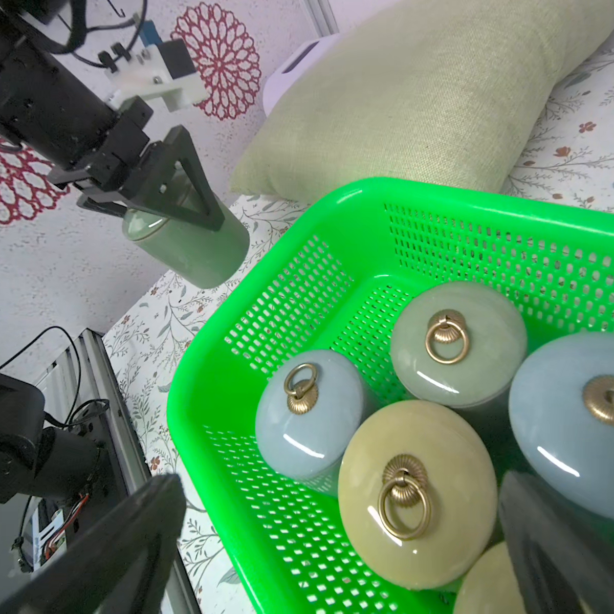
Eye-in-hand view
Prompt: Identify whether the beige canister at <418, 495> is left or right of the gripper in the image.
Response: Right.

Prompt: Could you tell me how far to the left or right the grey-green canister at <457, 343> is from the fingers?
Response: Right 2.5 inches.

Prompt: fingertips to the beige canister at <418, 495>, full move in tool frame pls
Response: Right 1.4 inches, then down 2.3 inches, then forward 1.7 inches.

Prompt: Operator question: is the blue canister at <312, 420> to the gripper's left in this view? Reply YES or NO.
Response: YES.

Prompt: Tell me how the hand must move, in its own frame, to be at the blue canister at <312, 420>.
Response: Left 0.8 inches, then down 2.7 inches, then forward 3.8 inches.

